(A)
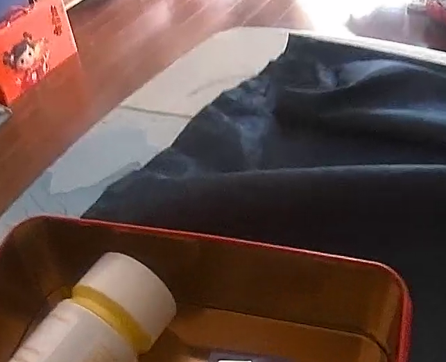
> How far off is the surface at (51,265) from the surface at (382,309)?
16.4 cm.
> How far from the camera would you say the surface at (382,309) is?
20.5 cm.
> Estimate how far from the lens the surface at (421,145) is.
35.0 cm.
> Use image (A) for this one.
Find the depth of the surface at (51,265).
25.5 cm.
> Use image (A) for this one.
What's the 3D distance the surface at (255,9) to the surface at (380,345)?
264.7 cm.
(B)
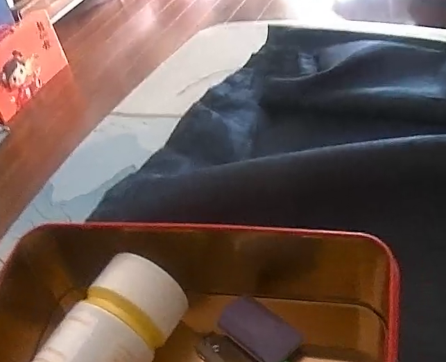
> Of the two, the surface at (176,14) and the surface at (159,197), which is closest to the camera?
The surface at (159,197).
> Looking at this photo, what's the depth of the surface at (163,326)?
23.0 cm.
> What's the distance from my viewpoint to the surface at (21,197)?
168.4 cm.
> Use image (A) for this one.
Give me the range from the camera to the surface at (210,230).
28.0 cm.
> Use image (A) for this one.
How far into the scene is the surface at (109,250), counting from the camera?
24.0 cm.
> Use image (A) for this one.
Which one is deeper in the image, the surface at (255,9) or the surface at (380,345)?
The surface at (255,9).
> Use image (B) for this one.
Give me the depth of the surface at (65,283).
27.5 cm.
